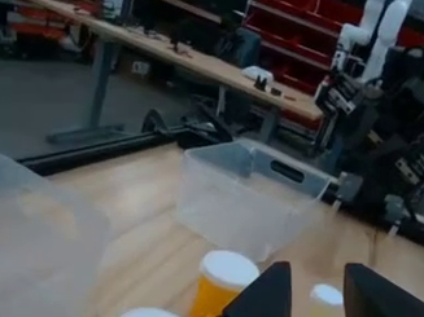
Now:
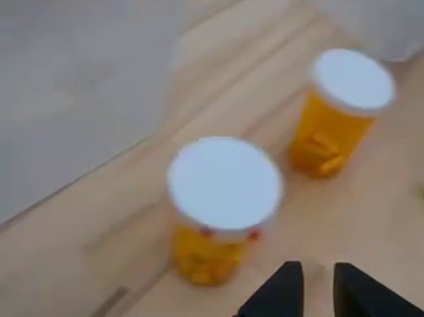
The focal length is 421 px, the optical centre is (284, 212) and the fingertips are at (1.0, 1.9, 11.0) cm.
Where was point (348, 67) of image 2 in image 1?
[227, 259]
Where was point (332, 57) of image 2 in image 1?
[214, 254]
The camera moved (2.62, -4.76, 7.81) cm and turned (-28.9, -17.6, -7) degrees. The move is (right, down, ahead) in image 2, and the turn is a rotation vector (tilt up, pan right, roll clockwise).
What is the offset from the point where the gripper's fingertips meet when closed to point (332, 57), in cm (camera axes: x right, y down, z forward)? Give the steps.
In image 1: (214, 254)
Lens distortion: small, but the parallax is too slight for a reliable depth
Depth by eye ≈ 22.3 cm
Right of the camera = (x − centre x) × depth ÷ focal length = (332 − 284) × 22.3 ÷ 421 = 2.5 cm
Down from the camera = (y − centre y) × depth ÷ focal length = (57 − 212) × 22.3 ÷ 421 = -8.2 cm
From the fingertips = (right, down, depth) − fingertips = (2.5, -8.2, 22.3) − (1.0, 1.9, 11.0) = (1.5, -10.1, 11.3) cm
Between the fingers? no
